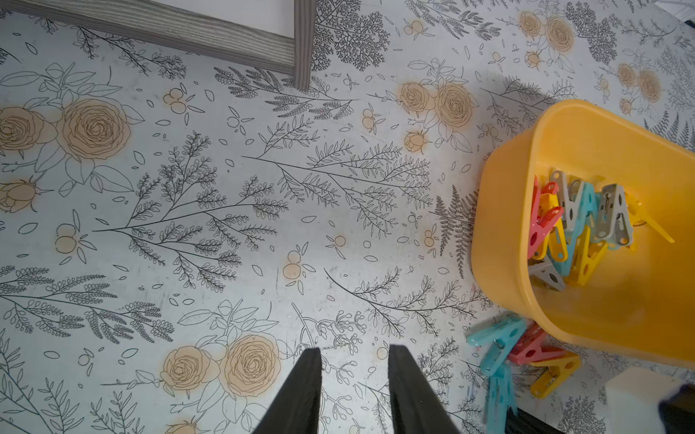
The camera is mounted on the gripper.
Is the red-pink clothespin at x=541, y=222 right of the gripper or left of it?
Right.
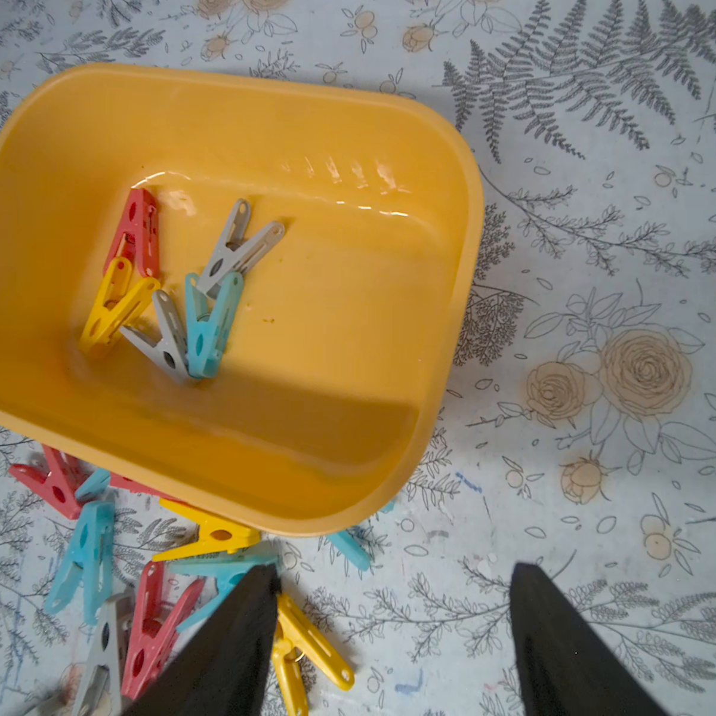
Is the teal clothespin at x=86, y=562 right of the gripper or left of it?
Left.
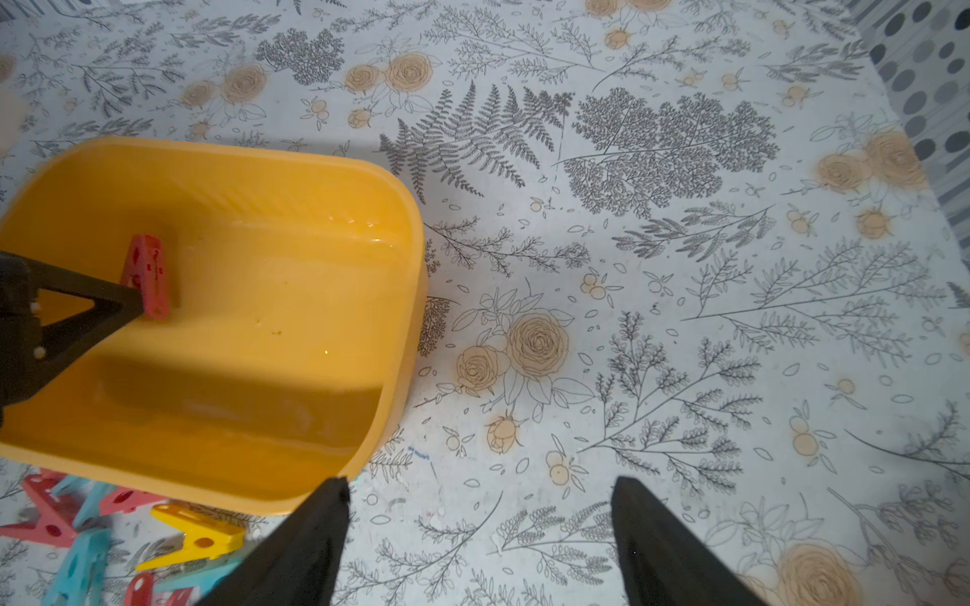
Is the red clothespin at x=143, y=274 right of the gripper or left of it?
Left.
